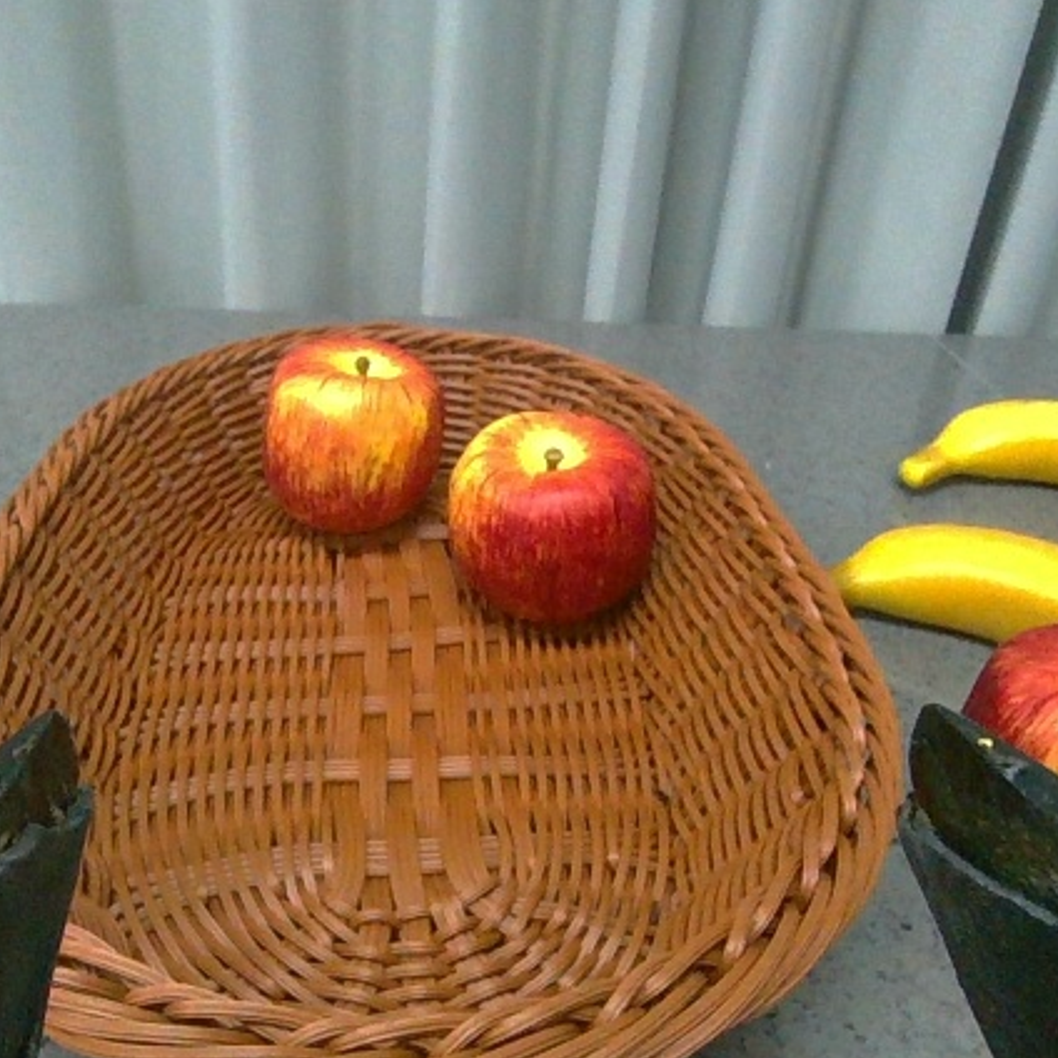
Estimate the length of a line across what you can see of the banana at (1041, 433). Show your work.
Physical size ≈ 3.8 cm
Opposite edges: (1041, 479), (1042, 399)
Size in the image = sqrt((1042 - 1041)^2 + (479 - 399)^2) = 80 px
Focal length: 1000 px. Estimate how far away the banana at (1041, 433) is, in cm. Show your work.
Depth = focal length * physical size / size in the image = 1000 * 3.8 / 80 = 47.5 cm
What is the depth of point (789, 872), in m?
0.189
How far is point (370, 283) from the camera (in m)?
0.699
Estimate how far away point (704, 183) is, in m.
0.642
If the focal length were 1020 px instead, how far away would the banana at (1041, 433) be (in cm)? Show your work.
Depth = focal length * physical size / size in the image = 1020 * 3.8 / 80 = 48.5 cm
